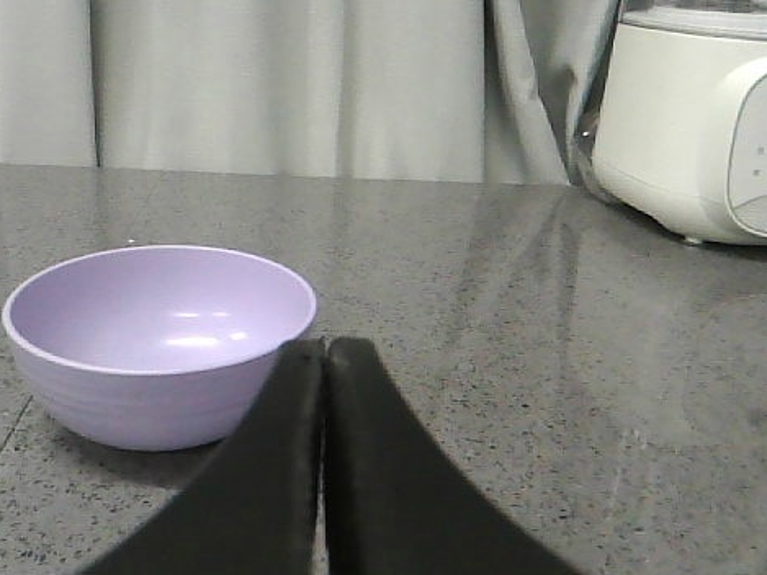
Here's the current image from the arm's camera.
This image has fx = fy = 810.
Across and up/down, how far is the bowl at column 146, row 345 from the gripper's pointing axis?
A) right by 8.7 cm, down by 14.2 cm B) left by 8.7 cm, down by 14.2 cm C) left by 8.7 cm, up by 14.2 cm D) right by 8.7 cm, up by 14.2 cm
B)
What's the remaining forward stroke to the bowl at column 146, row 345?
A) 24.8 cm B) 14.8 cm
A)
